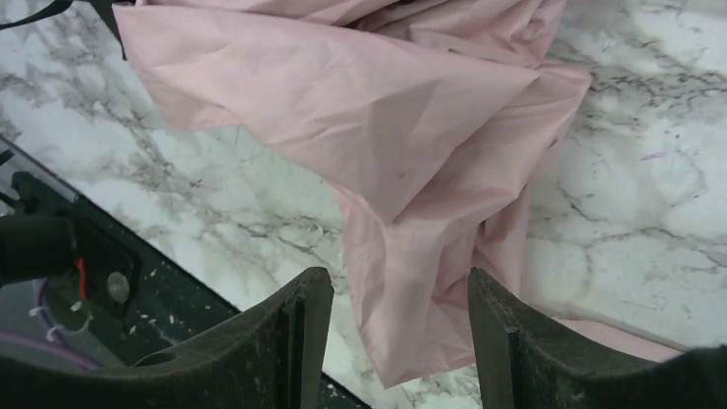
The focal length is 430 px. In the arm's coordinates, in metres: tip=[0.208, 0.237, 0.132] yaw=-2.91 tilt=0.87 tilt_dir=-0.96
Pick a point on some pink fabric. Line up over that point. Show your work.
Pink fabric: pixel (390, 81)
Going straight down, the gripper lands at: (435, 259)
Offset right in the image ≈ -0.002 m
Offset up in the image ≈ 0.066 m
Image right, in the arm's axes = (cos(yaw), sin(yaw)) = (cos(-2.91), sin(-2.91)) = (-0.973, -0.230)
Image up, in the arm's axes = (-sin(yaw), cos(yaw)) = (0.230, -0.973)
Move = offset right · image right + offset up · image up = -0.002 · (-0.973, -0.230) + 0.066 · (0.230, -0.973) = (0.017, -0.064) m
New position = tip + move = (0.208, 0.237) + (0.017, -0.064) = (0.225, 0.173) m
Distance to move = √(0.017² + (-0.064)²) = 0.066 m
Lined up already (within 0.02 m)? 0.066 ≥ 0.02, so no
